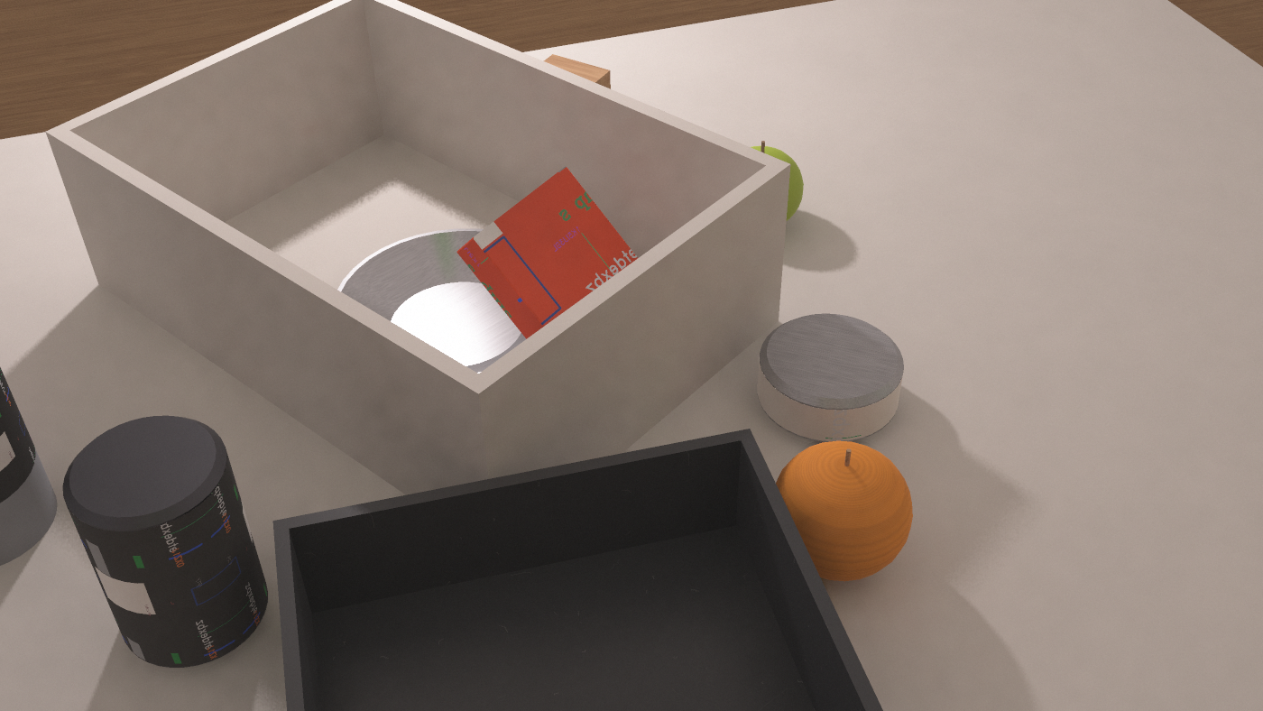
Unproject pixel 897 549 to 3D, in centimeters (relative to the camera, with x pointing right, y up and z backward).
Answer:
(13.5, -9.8, -67.2)

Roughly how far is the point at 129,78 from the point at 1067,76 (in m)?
2.044

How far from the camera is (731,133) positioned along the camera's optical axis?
3.403 ft

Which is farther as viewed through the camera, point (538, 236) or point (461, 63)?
point (461, 63)

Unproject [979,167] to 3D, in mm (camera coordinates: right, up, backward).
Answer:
(262, 142, -997)

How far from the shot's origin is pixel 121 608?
634mm

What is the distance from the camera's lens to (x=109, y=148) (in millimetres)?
851

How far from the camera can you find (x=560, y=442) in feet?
2.340

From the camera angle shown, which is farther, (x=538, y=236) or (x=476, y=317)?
(x=476, y=317)

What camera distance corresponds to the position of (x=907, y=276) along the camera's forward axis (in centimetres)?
89.6

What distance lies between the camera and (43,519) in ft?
2.385

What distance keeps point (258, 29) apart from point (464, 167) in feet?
6.424

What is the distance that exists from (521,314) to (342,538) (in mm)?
197

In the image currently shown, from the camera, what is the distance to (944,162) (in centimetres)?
100.2

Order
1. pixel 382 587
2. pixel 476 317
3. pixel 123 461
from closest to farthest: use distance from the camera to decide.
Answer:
1. pixel 123 461
2. pixel 382 587
3. pixel 476 317

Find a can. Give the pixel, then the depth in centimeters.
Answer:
(168, 539), 60.0 centimeters

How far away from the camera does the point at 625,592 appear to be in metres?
0.691

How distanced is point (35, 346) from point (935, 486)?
57.1 centimetres
